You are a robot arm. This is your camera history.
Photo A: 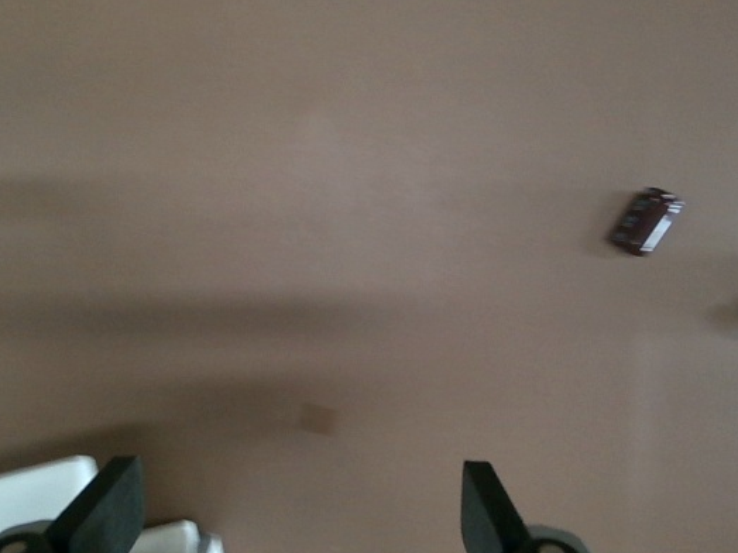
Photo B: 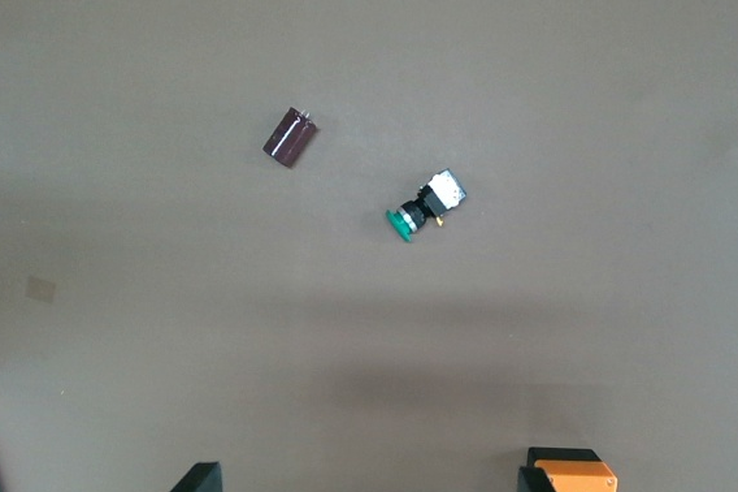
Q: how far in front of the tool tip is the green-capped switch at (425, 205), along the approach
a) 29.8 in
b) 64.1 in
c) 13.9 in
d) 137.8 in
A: c) 13.9 in
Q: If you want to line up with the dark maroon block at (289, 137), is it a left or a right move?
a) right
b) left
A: b) left
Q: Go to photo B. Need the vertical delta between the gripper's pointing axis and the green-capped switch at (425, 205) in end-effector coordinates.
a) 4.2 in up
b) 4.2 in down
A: a) 4.2 in up
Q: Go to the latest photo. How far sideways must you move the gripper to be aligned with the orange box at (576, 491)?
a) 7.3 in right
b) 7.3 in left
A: a) 7.3 in right
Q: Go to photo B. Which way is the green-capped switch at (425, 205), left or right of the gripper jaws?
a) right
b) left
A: a) right
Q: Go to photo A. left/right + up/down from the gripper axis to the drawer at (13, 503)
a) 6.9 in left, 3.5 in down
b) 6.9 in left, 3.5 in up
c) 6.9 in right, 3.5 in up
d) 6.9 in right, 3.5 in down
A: a) 6.9 in left, 3.5 in down
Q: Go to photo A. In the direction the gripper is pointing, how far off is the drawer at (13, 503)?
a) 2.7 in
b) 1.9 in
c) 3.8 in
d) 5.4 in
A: d) 5.4 in
